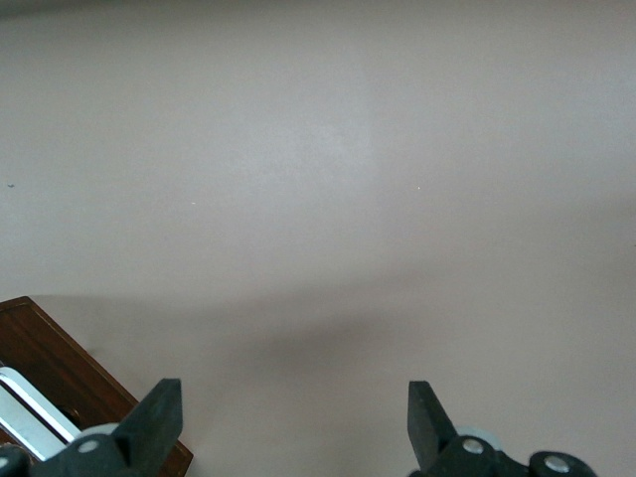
Looking at this photo, what's the depth of the white handle seen at (30, 411)? Answer: 45.3 centimetres
What's the z-distance of the spot at (521, 153) from the camera? Answer: 57.3 centimetres
In this picture, how far from the camera is the spot at (134, 244)? Answer: 57.8 centimetres
